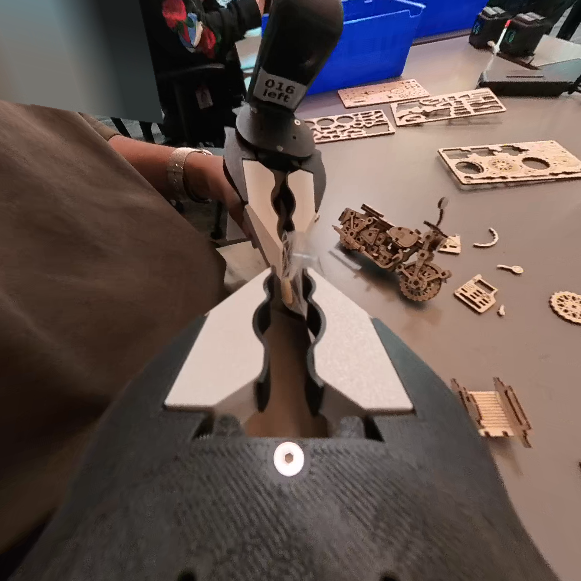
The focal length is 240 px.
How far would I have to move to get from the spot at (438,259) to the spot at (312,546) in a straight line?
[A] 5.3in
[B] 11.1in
B
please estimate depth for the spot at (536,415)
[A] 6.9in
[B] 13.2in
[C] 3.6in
A
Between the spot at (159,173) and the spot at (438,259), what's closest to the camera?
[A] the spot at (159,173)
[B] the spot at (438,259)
B
